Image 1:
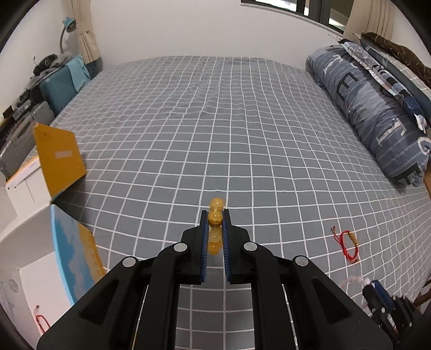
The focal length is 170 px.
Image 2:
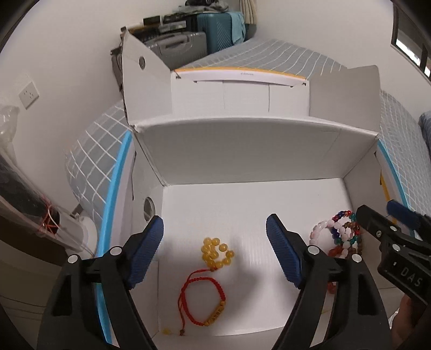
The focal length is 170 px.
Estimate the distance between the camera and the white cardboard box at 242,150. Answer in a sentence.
The depth is 0.186m.
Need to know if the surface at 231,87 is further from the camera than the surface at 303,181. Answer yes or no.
yes
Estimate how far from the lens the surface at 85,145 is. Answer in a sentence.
I'd say 0.307m.
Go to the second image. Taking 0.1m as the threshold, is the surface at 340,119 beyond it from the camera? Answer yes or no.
yes
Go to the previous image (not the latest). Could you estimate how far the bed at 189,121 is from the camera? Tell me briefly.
Somewhere near 0.480m.
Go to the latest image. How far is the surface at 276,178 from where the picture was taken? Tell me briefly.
About 0.242m.
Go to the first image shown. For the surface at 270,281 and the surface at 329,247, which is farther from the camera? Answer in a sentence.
I'd go with the surface at 329,247.
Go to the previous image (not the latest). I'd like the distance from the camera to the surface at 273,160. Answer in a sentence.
It's about 0.387m away.
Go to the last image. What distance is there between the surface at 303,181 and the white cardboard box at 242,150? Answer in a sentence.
My estimate is 0.136m.
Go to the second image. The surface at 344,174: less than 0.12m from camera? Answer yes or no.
no
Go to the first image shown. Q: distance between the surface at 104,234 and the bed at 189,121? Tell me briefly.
Looks like 0.382m.
